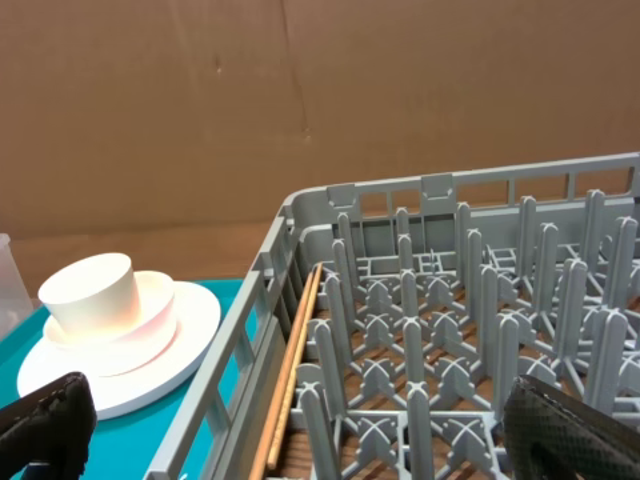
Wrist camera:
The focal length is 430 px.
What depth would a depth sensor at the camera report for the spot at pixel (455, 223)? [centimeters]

44.9 centimeters

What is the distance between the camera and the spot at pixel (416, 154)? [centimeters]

58.6 centimeters

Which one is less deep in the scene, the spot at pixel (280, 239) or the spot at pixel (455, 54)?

the spot at pixel (280, 239)

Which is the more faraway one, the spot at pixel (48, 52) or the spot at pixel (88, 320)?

the spot at pixel (48, 52)

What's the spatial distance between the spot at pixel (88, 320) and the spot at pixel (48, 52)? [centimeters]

48.9 centimeters

